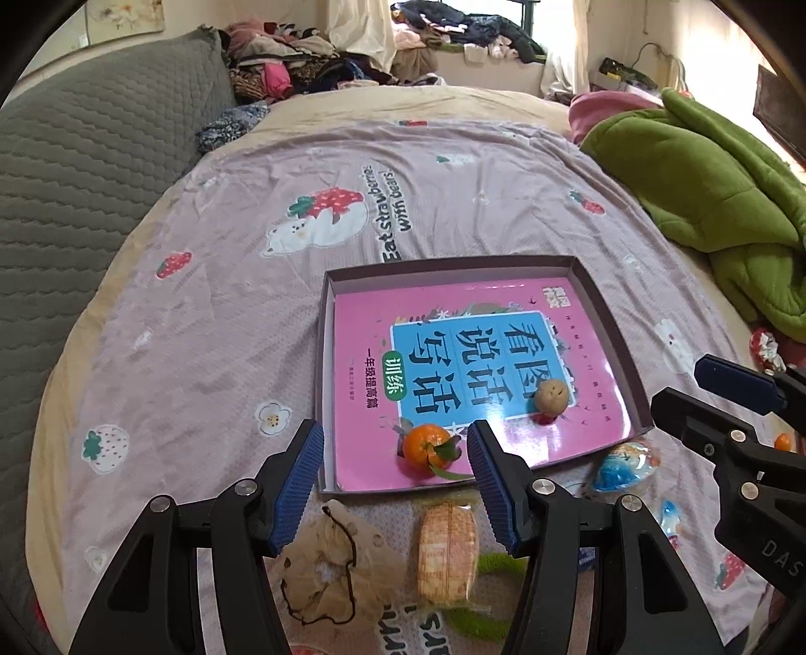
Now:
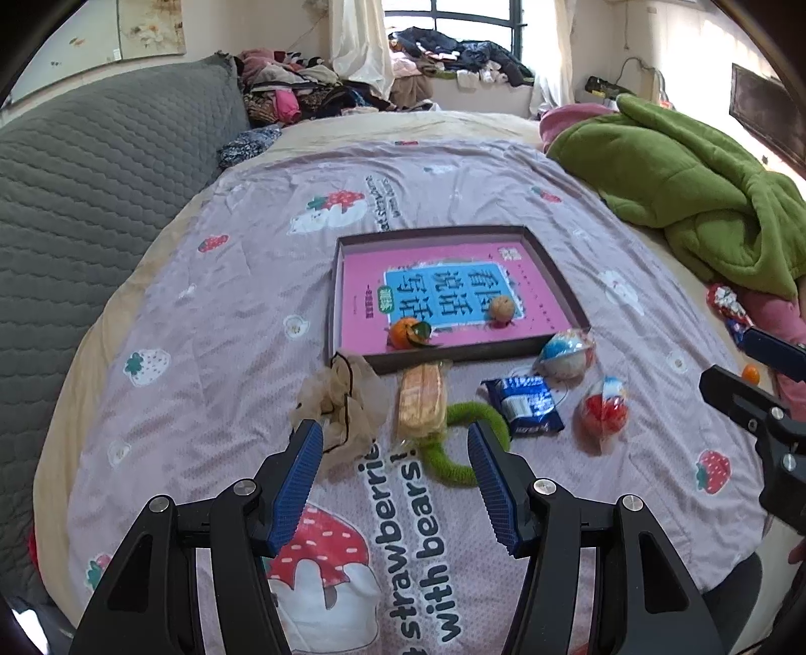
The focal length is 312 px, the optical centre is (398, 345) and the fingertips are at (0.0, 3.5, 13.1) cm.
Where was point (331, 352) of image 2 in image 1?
[322, 484]
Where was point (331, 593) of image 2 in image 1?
out of view
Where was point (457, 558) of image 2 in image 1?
out of view
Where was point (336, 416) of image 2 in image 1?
[336, 582]
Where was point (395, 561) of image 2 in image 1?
out of view
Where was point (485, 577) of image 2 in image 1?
out of view
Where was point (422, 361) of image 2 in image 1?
[447, 492]
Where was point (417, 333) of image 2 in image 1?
[441, 455]
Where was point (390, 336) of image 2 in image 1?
[402, 445]
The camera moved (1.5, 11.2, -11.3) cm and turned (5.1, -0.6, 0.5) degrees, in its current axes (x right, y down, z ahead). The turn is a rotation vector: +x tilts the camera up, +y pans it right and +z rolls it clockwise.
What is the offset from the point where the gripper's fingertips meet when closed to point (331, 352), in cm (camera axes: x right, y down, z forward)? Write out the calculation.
Match in image 1: (322, 484)
Lens distortion: small
Corrected for the turn = (322, 484) rotated by (-5.1, 0.6, -0.5) degrees = (323, 519)
Shift in y = 519 - 352 = 167 px
Pixels from centre = 519 - 345 = 174 px
Depth = (focal length · move down - pixels from centre · move ahead) / shift = (312 · 11.2 - 174 · (-11.3)) / 167 = (3494.4 - (-1966.2)) / 167 = 5460.6 / 167 = 32.7 cm
Right of the camera ≈ -7.2 cm
Down from the camera ≈ 0.8 cm
From the fingertips = (right, down, depth) - fingertips = (-7.2, 0.8, 32.7) - (0.0, 3.5, 13.1) = (-7.2, -2.7, 19.6) cm
Between the fingers? no
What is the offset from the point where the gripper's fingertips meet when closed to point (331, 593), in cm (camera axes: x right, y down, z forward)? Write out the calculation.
Match in image 1: out of view, so can't triangulate
Depth ≈ 18.5 cm
Right of the camera ≈ -5.3 cm
Down from the camera ≈ 19.7 cm
From the fingertips = (right, down, depth) - fingertips = (-5.3, 19.7, 18.5) - (0.0, 3.5, 13.1) = (-5.3, 16.2, 5.4) cm
Between the fingers? no
